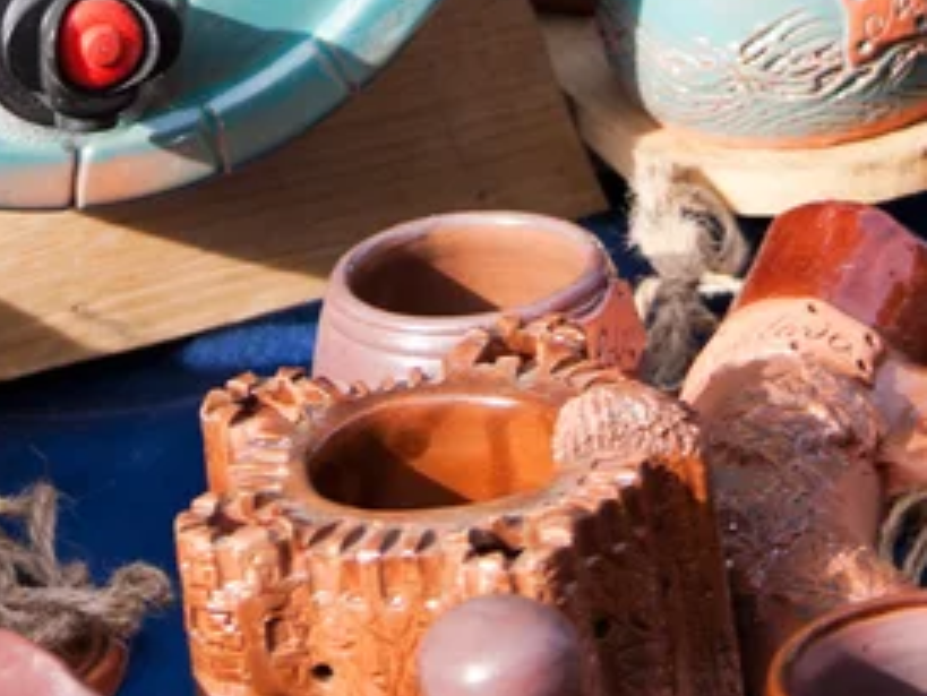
What would a ruler say the small ceramic pot at x=466, y=293 is, lengthwise, in cm?

6.7 cm

So which is further, the wooden plank stand at x=83, y=256 or the terracotta pot at x=429, y=544?

the wooden plank stand

